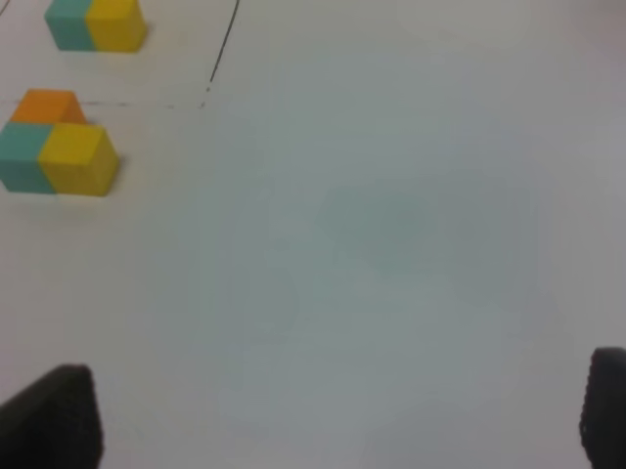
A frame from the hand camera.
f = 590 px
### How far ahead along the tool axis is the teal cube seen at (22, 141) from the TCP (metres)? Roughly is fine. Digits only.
0.34

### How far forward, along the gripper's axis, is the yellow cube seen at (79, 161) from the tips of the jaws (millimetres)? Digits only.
323

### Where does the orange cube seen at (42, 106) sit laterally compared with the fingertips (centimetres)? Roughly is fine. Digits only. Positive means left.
+21

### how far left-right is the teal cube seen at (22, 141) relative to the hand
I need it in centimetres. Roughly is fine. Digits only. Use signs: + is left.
+22

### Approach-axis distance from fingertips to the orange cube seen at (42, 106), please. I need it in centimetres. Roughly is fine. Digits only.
38

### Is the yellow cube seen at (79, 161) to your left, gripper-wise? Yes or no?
Yes.

